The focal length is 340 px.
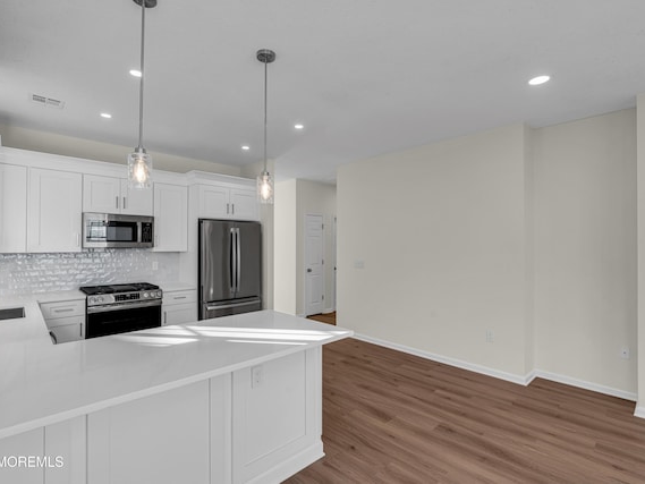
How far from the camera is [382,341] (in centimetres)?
475

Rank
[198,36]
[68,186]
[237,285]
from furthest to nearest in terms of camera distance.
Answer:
1. [237,285]
2. [68,186]
3. [198,36]

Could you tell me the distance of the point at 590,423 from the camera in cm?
277

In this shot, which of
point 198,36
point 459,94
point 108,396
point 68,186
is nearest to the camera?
point 108,396

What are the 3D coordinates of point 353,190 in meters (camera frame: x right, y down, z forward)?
(0.47, -0.78, 5.18)

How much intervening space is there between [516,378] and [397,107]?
2978 millimetres

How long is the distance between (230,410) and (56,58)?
8.31 feet

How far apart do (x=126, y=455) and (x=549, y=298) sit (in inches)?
155

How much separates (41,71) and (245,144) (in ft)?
6.70

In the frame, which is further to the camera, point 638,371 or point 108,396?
point 638,371

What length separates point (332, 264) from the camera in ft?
23.1

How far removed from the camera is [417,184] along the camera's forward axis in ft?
14.4

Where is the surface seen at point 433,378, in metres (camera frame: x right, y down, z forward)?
(1.19, 1.46, 3.65)

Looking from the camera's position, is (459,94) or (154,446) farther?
(459,94)

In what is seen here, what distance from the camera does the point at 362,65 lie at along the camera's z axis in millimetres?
2364

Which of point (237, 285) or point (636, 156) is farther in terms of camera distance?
point (237, 285)

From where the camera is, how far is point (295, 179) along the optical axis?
20.7 feet

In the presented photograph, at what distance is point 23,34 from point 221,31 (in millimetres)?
1191

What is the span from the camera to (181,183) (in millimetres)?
4258

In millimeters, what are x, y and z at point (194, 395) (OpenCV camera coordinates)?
(-643, 767, 1672)

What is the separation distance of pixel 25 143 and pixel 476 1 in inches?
171

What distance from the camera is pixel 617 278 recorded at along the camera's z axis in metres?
3.24

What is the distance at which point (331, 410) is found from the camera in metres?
2.89
